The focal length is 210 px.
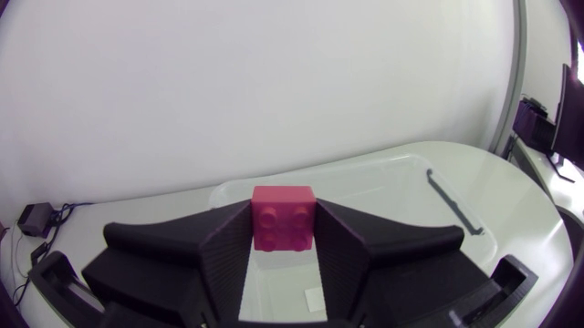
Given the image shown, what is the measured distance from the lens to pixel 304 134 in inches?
19.84

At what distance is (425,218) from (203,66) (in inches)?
18.16

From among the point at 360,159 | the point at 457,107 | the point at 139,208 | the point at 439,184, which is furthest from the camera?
the point at 457,107

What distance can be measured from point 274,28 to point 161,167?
40.7 cm

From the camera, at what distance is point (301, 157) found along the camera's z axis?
53.7cm

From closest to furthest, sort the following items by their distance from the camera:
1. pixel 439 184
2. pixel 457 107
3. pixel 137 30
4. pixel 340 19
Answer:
pixel 439 184
pixel 137 30
pixel 340 19
pixel 457 107

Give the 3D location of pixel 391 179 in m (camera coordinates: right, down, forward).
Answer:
(0.150, 0.042, 0.256)

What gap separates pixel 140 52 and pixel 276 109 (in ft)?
1.066

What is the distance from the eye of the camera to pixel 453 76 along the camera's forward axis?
544 millimetres

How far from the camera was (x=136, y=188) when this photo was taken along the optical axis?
1.465ft

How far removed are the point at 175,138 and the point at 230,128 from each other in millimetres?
128

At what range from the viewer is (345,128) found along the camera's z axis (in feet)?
1.730

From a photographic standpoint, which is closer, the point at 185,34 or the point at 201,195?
the point at 185,34

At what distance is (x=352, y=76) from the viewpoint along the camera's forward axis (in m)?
0.457

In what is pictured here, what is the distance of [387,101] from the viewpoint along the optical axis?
522mm

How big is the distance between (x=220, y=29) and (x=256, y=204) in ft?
1.193

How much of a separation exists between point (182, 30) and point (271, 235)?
391 millimetres

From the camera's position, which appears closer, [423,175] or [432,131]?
[423,175]

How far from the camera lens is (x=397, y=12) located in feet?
1.272

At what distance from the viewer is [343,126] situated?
52.3 centimetres

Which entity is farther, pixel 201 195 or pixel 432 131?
pixel 432 131

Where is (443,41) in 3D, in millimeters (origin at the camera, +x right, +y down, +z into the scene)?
(526, -354, 460)

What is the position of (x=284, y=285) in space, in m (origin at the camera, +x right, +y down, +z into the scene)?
(0.001, 0.216, 0.274)
